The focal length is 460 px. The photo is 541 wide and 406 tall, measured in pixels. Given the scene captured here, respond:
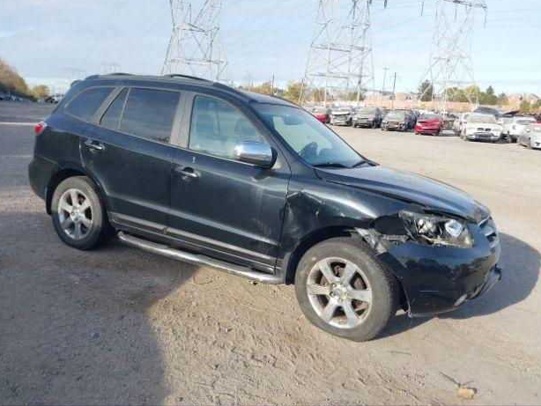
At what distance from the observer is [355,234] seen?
358 centimetres

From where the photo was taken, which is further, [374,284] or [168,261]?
[168,261]

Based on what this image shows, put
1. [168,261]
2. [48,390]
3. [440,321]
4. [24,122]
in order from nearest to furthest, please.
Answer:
[48,390] → [440,321] → [168,261] → [24,122]

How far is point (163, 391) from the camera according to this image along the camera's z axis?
2.75m

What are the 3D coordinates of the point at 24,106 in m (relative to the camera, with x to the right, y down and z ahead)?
(-27.19, -10.70, 50.87)

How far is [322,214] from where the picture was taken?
3547mm

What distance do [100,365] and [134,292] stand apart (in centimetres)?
111

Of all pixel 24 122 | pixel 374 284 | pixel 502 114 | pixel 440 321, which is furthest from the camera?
pixel 502 114

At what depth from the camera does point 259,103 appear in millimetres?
4287

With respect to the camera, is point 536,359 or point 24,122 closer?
point 536,359

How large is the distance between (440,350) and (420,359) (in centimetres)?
24

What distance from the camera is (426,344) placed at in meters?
3.55

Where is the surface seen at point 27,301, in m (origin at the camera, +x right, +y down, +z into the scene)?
(-1.96, 0.80, 3.70)

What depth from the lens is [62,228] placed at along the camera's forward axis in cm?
497

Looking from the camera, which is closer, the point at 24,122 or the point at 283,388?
the point at 283,388

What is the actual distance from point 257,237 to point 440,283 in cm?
144

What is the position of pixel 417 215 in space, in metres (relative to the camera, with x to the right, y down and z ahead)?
(1.08, 0.09, 3.40)

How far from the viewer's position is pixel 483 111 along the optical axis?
38.4 meters

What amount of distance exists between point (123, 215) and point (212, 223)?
1.09m

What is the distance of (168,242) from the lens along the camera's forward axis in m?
4.34

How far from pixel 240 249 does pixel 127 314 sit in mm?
1042

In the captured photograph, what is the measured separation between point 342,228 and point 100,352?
1946 millimetres

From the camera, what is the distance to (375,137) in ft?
84.4
